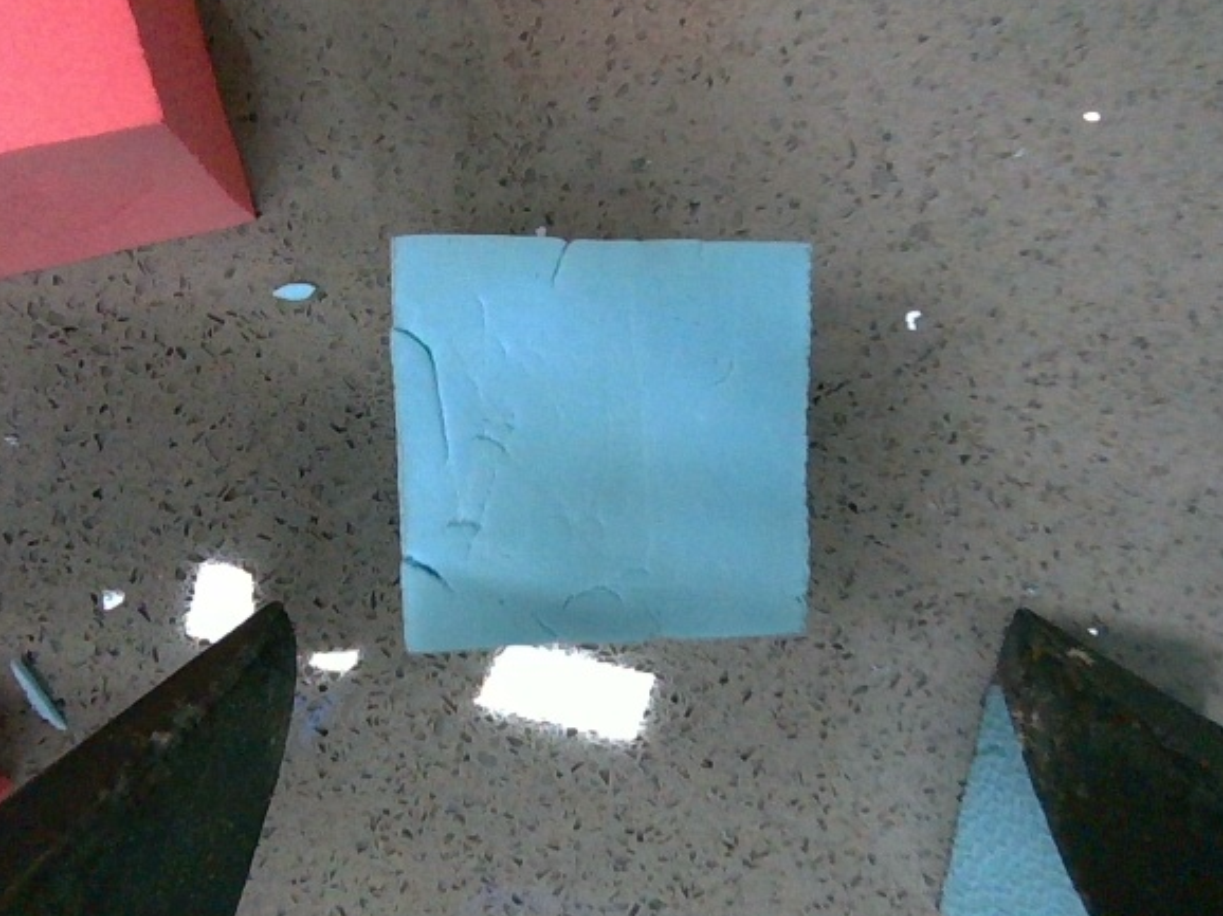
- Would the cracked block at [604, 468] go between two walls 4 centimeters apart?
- No.
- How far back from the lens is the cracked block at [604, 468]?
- It's about 12.3 centimeters away.
